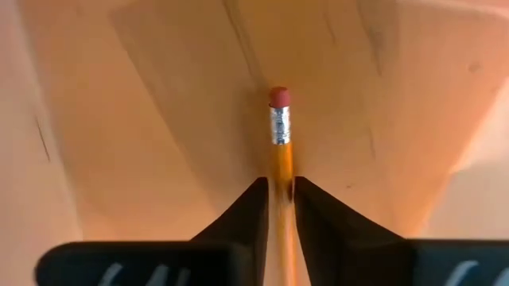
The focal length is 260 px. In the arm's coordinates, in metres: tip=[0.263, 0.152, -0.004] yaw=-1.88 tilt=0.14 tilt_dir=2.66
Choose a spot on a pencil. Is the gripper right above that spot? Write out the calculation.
Pencil: pixel (280, 151)
Going straight down, the gripper lands at: (283, 187)
Gap right in the image ≈ -0.002 m
Gap up in the image ≈ 0.017 m
Image right, in the arm's axes = (cos(yaw), sin(yaw)) = (cos(-1.88), sin(-1.88)) = (-0.304, -0.953)
Image up, in the arm's axes = (-sin(yaw), cos(yaw)) = (0.953, -0.304)
Move = gap right · image right + gap up · image up = -0.002 · (-0.304, -0.953) + 0.017 · (0.953, -0.304) = (0.017, -0.003) m
Goal = tip + move = (0.263, 0.152) + (0.017, -0.003) = (0.280, 0.149) m
Distance to move = √(0.017² + (-0.003)²) = 0.017 m
Lined up (within 0.02 m)? 0.017 < 0.02, so yes
